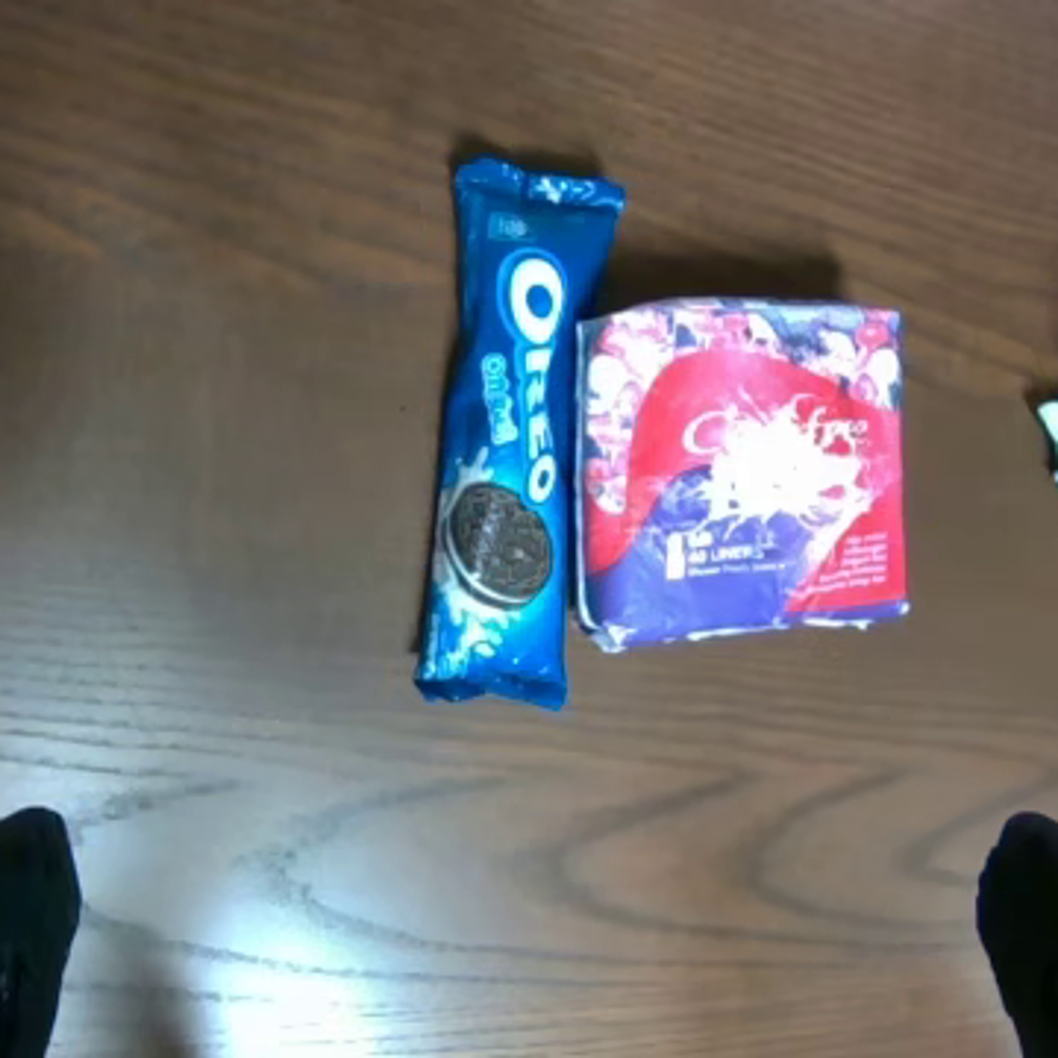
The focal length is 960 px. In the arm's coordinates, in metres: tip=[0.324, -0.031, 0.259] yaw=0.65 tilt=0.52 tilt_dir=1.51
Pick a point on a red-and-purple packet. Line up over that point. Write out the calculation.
Red-and-purple packet: at (739, 392)
Going straight down, the gripper lands at: (264, 574)
Gap right in the picture: about 0.157 m
Gap up in the picture: about 0.066 m
Picture right, in the arm's axes = (cos(yaw), sin(yaw)) = (cos(0.65), sin(0.65)) = (0.796, 0.605)
Picture up, in the arm's axes = (-sin(yaw), cos(yaw)) = (-0.605, 0.796)
Move = gap right * picture right + gap up * picture up = 0.157 * (0.796, 0.605) + 0.066 * (-0.605, 0.796) = (0.085, 0.148) m
New position = tip + move = (0.324, -0.031) + (0.085, 0.148) = (0.409, 0.117) m
Distance to move = sqrt(0.085^2 + 0.148^2) = 0.171 m
Already lined up (within 0.02 m)? 0.171 >= 0.02, so no
